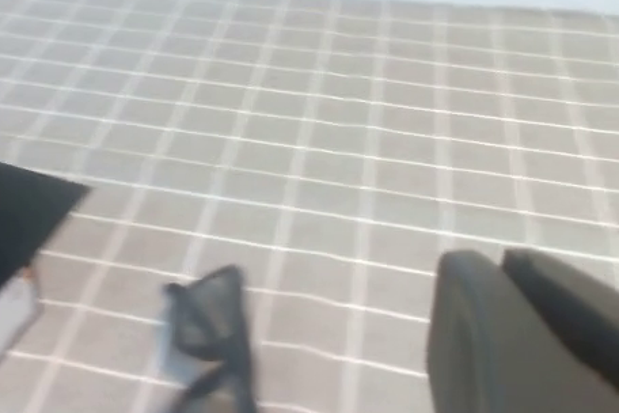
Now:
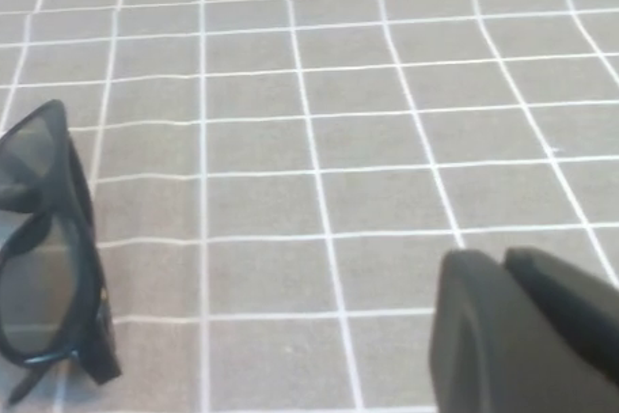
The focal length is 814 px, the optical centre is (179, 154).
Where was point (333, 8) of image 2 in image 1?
[485, 220]
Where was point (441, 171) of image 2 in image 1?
hidden
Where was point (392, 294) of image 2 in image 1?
out of view
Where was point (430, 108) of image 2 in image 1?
hidden
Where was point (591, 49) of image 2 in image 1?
out of view
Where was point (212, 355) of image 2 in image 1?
out of view
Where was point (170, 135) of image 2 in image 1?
[327, 312]
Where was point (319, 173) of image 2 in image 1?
hidden
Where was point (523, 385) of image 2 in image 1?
on the gripper
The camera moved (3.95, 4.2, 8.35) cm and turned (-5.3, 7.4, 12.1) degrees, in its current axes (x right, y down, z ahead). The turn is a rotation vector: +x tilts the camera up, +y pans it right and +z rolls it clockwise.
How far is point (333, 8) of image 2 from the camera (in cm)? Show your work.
In image 1: (485, 220)
Lens distortion: small
With the camera's turn undone = (485, 220) rotated by (5.3, -7.4, -12.1) degrees = (370, 92)
Disparity in y = 92 - 8 = 84 px
Pixels from centre = 92 - 154 = -62 px
Depth = (focal length * move down - pixels from centre * move ahead) / disparity = (814 * 4.2 - (-62) * 8.35) / 84 = (3418.8 - (-517.7)) / 84 = 3936.5 / 84 = 46.9 cm
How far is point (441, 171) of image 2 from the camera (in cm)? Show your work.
In image 1: hidden, so can't triangulate
Depth ~ 35.3 cm
